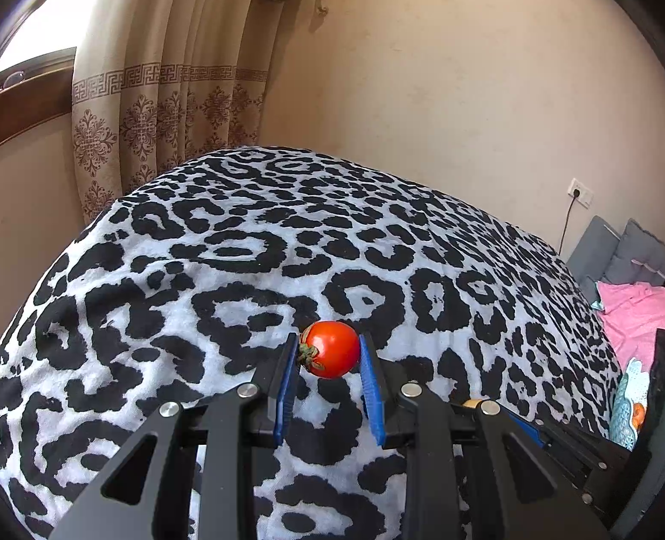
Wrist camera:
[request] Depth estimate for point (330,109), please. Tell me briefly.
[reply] Close to 94.6cm.
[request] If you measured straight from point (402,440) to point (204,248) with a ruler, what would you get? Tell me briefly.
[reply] About 20.1cm apart.
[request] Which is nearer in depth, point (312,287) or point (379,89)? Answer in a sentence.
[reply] It looks like point (312,287) is nearer.
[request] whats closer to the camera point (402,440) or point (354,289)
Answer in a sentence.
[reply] It's point (402,440).
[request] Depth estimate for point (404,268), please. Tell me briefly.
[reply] 24.8cm.
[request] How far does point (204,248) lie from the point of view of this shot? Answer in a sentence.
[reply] The camera is 20.2cm from point (204,248).
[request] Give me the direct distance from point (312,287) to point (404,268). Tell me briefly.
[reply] About 9.6cm, straight-line.
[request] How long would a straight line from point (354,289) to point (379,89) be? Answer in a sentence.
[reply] It's about 98.8cm.
